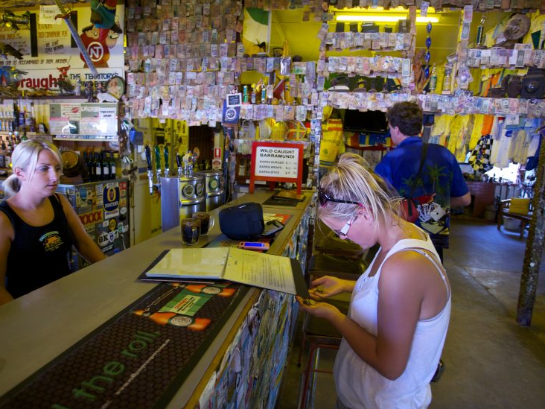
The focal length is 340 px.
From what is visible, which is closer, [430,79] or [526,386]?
[526,386]

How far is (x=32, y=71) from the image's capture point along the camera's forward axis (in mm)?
4345

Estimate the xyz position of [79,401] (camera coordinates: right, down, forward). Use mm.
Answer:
(-362, 368, 624)

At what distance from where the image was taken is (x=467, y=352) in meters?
3.08

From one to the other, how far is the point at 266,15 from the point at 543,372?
14.1ft

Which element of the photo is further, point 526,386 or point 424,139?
point 424,139

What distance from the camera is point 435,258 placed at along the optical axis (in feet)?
3.60

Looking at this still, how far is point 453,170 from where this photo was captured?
8.83ft

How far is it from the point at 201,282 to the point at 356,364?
0.63 metres

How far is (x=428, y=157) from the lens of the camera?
2.66 m

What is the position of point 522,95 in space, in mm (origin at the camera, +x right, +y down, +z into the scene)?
(2505, -1099, 3488)

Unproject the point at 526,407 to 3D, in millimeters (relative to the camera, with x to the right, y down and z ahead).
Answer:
(1750, 1405, 2461)

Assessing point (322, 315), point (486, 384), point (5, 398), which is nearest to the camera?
point (5, 398)

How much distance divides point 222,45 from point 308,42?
333cm

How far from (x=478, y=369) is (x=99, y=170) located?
4314 millimetres

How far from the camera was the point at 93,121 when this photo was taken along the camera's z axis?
4166mm

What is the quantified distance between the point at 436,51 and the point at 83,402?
7.74m

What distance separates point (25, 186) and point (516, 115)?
4.24 m

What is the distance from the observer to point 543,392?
2.63 meters

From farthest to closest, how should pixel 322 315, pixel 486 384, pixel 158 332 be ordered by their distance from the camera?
pixel 486 384, pixel 322 315, pixel 158 332

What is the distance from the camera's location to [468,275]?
4.91 m

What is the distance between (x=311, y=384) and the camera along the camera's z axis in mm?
2328

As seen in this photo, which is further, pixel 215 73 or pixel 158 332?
pixel 215 73
